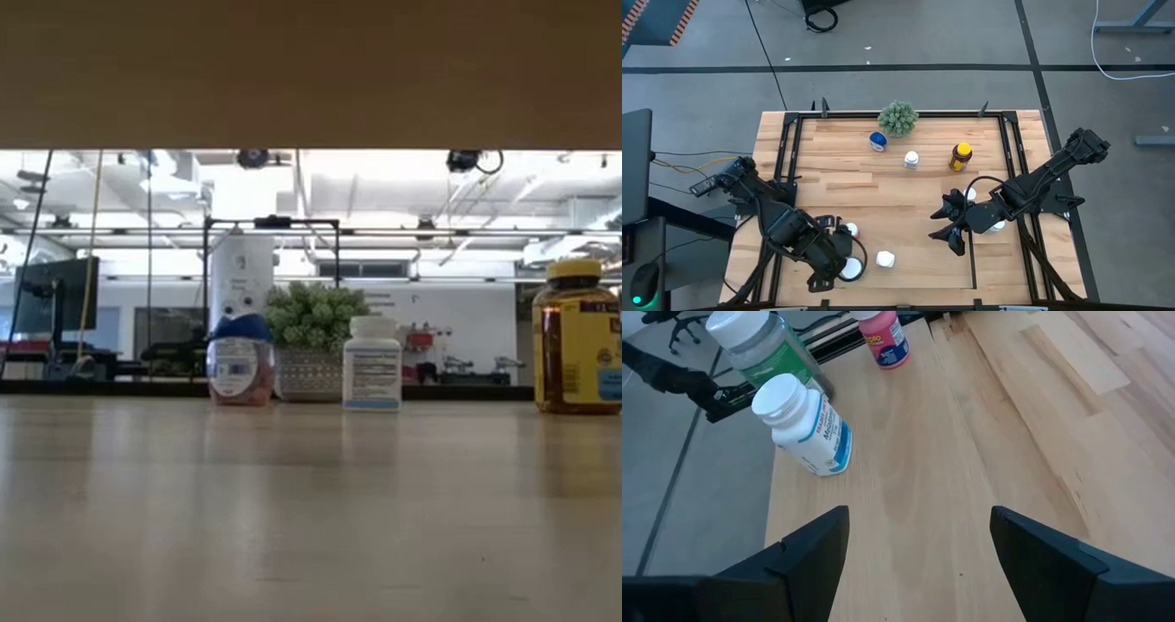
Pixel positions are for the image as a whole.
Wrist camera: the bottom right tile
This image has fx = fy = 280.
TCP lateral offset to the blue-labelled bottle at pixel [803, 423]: 8 centimetres left
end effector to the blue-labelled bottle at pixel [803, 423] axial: 11 centimetres
